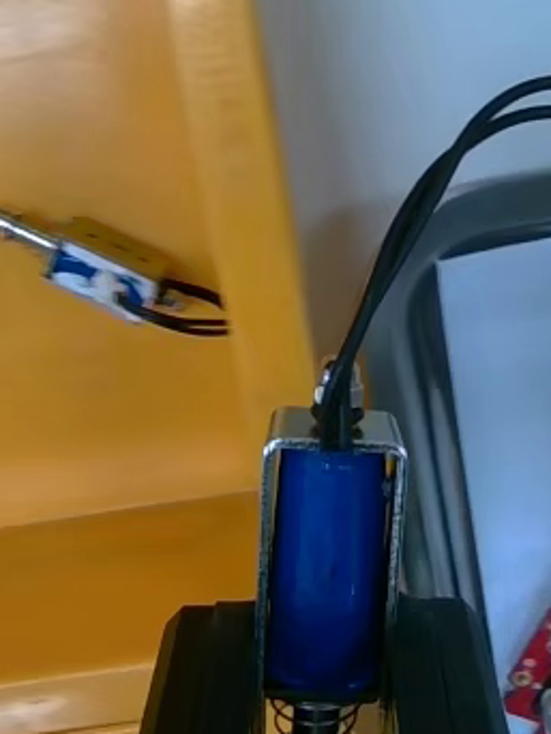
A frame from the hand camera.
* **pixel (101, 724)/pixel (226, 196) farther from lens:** Pixel (101, 724)
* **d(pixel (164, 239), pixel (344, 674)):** 15.6 centimetres
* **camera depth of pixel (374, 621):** 10.6 centimetres
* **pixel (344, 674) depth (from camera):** 10.6 centimetres
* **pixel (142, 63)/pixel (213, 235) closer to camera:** Pixel (213, 235)
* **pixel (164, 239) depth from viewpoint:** 23.8 centimetres
